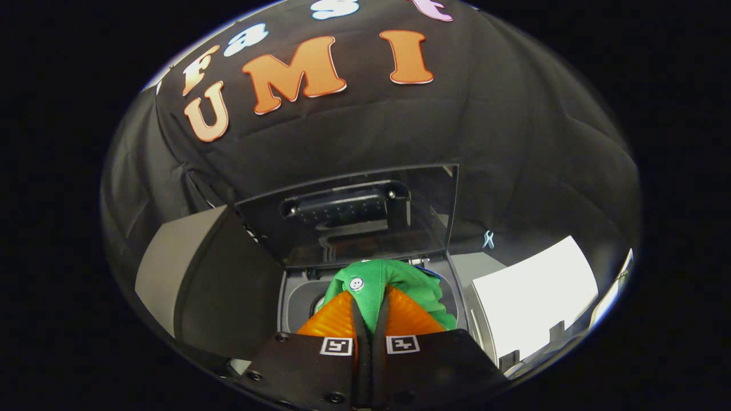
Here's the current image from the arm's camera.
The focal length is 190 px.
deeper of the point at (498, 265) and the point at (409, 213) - the point at (498, 265)
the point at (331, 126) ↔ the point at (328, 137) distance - 5.5 centimeters
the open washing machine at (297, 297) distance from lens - 35.9 centimeters
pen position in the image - pen not found
